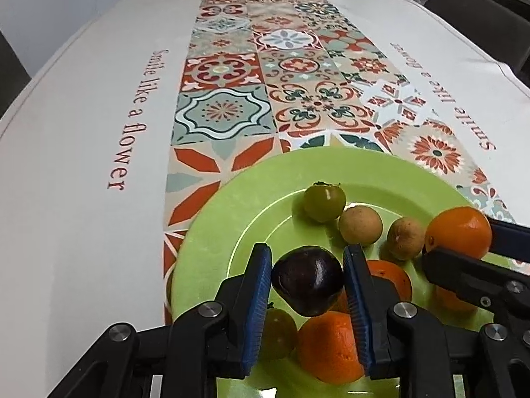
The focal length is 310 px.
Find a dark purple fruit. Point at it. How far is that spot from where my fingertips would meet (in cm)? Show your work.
Where the fingertips would meet: at (306, 254), depth ≈ 13.1 cm
Dark purple fruit: at (309, 280), depth ≈ 11.0 cm
Forward = object depth − fingertip depth = 11.0 − 13.1 = -2.1 cm
Right of the fingertips ≈ 0.1 cm
Down from the fingertips ≈ 0.5 cm
Distance = √(forward² + right² + down²) = √((-2.1)² + 0.1² + 0.5²) = 2.2 cm
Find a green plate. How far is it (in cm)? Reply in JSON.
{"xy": [221, 235], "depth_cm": 18.4}
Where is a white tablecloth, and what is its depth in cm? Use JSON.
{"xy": [61, 160], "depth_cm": 23.5}
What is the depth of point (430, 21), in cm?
64.4
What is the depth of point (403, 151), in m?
0.283
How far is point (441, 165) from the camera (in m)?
0.276
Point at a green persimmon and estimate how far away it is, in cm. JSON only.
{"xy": [324, 203], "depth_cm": 19.9}
